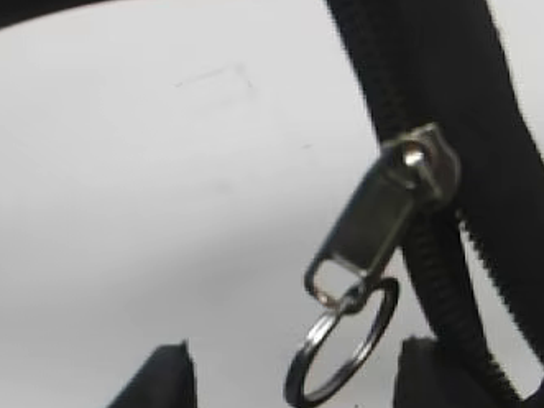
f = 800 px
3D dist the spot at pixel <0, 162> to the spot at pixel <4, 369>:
4.9 inches
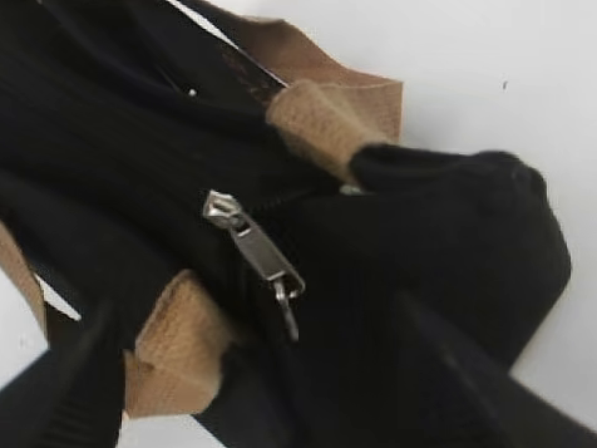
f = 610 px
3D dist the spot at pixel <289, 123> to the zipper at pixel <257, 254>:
1.7 inches
